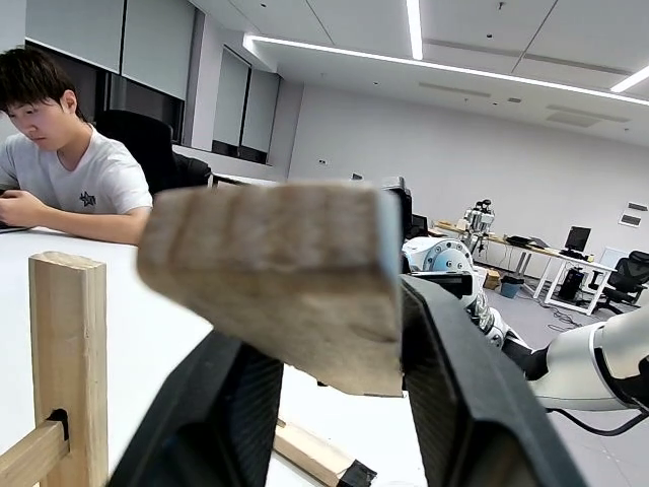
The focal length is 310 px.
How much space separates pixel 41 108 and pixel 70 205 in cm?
28.5

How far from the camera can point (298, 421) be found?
0.403m

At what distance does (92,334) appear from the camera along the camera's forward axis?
0.622 feet

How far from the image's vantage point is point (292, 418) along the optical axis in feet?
1.332

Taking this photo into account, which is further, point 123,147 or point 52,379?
point 123,147

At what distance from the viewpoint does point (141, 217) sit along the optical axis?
856 millimetres

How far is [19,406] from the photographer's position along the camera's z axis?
1.069 feet

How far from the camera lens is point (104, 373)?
0.661 feet

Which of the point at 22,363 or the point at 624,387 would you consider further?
the point at 22,363

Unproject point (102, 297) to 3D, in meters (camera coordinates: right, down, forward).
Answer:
(-0.147, 0.022, 0.196)

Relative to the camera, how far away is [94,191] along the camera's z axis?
3.019 ft

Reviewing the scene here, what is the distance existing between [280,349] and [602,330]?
1.153 feet

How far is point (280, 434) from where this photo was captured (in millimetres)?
356

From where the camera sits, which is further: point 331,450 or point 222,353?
point 331,450

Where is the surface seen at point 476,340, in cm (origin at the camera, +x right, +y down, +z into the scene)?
(2.9, 1.6, 6.2)

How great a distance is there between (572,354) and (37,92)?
1.172m

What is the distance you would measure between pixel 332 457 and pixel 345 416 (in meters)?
0.084
